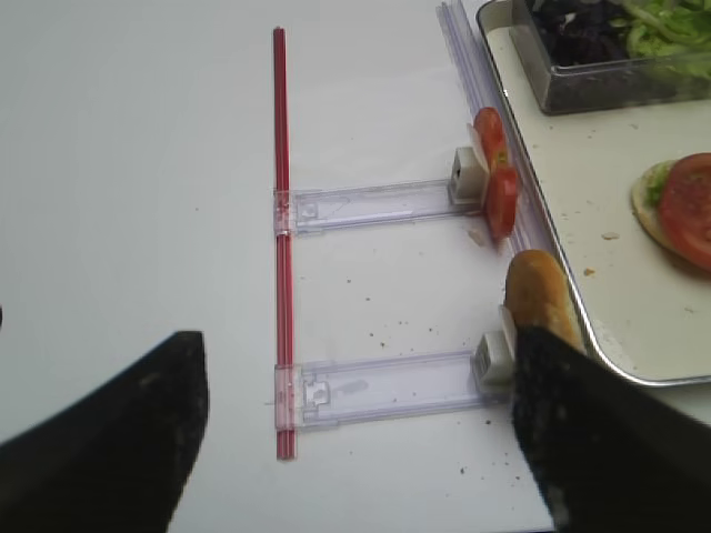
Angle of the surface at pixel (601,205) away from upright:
89 degrees
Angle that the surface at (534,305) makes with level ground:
81 degrees
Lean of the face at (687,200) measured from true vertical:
76 degrees
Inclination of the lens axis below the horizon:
59 degrees
